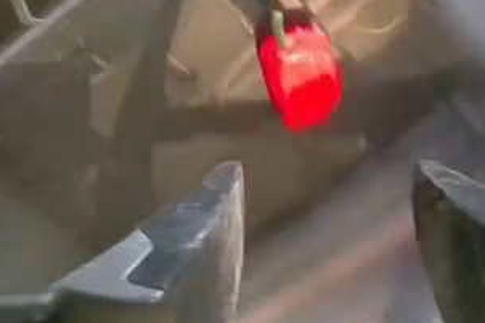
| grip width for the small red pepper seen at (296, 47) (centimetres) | 2.5 |
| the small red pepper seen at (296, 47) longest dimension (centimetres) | 4.1 |
